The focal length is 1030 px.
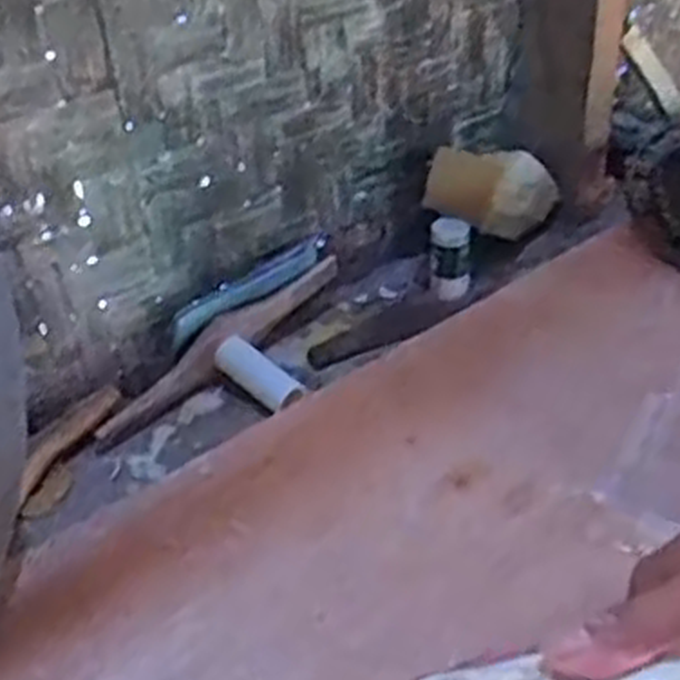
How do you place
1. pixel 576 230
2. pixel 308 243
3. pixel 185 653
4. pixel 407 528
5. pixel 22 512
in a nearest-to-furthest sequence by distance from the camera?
pixel 185 653, pixel 407 528, pixel 22 512, pixel 308 243, pixel 576 230

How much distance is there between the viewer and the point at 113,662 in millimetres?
577

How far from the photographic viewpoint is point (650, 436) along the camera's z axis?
0.694 m

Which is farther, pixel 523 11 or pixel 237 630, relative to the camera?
pixel 523 11

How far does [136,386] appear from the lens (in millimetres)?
880

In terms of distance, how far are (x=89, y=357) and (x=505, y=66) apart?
50.2cm

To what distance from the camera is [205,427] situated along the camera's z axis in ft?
2.821

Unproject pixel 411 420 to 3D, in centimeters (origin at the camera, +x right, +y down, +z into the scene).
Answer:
(4.9, 5.5, 71.5)

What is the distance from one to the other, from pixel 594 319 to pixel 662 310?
2.13 inches

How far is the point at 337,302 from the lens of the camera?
3.238ft

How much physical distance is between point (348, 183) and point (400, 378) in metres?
0.292

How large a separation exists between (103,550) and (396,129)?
51.3 cm

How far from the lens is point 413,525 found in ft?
2.118

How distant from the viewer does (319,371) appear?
2.965ft

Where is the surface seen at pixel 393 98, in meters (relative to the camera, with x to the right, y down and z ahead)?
(0.050, -0.228, 0.961)

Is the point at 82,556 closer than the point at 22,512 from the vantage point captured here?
Yes

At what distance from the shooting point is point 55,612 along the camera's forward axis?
0.607 metres

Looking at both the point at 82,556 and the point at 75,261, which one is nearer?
the point at 82,556

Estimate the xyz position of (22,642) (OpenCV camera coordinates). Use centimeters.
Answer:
(-18.3, 17.4, 59.3)

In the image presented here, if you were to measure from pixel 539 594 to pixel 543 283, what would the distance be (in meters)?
0.290

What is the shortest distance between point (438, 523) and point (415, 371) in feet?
0.456

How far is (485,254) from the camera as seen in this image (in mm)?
965

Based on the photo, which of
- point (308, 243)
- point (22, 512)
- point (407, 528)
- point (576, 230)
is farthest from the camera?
point (576, 230)
